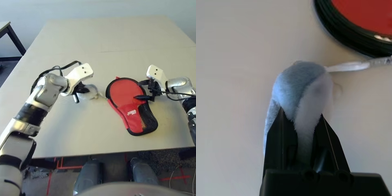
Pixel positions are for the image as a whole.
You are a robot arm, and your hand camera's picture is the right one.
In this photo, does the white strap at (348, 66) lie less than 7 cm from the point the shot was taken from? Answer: no
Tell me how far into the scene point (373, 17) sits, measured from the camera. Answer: 15.8 cm
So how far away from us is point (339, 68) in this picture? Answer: 16.9 cm
